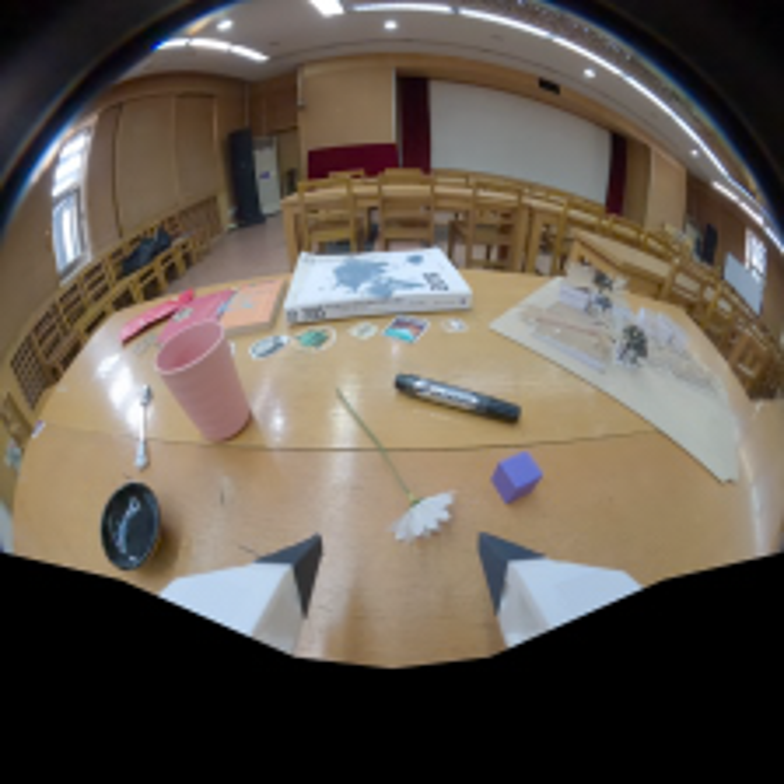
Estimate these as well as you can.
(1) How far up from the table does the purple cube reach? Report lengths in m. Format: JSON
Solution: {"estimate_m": 0.030}
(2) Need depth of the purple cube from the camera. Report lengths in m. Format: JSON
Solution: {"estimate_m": 0.222}
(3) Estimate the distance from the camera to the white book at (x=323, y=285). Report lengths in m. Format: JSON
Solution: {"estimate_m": 0.470}
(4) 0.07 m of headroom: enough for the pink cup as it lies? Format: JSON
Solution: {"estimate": false}
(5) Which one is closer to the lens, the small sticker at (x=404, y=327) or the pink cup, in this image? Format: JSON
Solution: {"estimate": "pink cup"}
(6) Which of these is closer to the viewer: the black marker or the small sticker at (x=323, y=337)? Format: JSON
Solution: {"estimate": "black marker"}
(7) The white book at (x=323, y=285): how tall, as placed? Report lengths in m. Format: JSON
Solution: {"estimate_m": 0.036}
